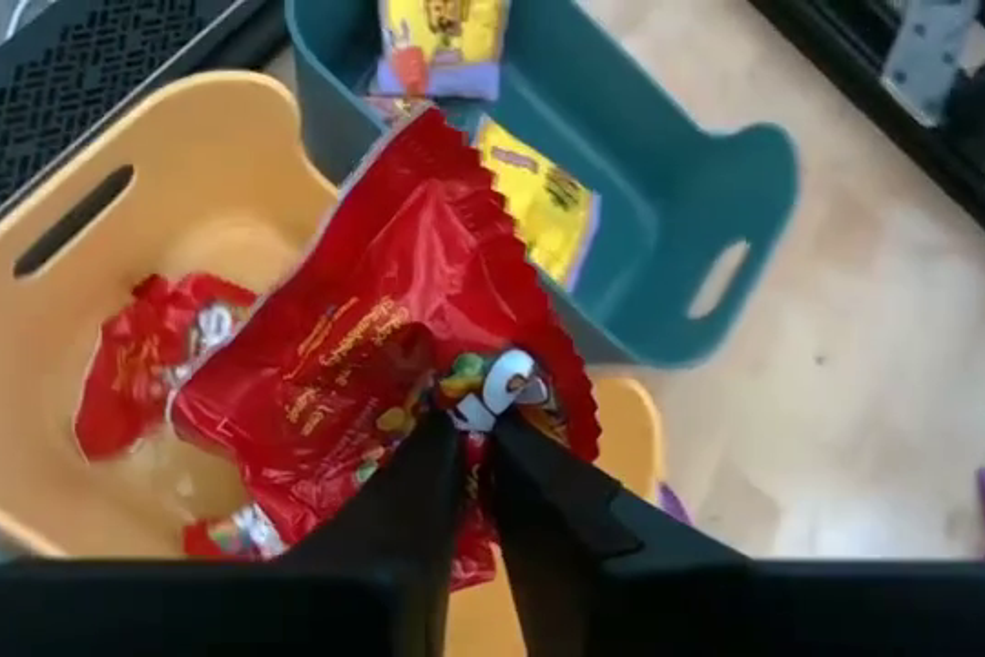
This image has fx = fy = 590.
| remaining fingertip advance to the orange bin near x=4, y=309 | 2.4 in. |
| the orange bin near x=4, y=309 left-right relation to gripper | Left. |
